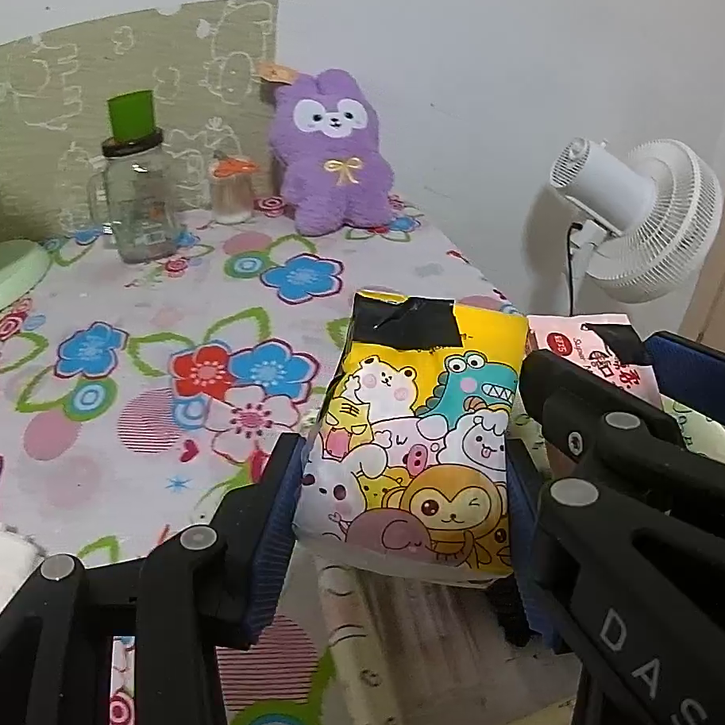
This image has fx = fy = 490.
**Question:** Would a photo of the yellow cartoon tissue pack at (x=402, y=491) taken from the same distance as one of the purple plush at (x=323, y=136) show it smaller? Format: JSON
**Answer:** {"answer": "yes"}

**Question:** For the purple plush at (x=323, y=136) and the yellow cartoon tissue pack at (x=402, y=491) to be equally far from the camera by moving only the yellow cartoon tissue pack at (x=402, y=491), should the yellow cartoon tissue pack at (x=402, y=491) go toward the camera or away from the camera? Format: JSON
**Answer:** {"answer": "away from the camera"}

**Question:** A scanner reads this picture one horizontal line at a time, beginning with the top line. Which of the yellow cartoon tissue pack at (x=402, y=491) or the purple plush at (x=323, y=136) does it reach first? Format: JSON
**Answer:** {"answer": "the purple plush"}

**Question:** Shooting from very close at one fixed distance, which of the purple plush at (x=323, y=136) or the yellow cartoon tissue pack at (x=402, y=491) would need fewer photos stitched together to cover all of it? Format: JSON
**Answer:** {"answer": "the yellow cartoon tissue pack"}

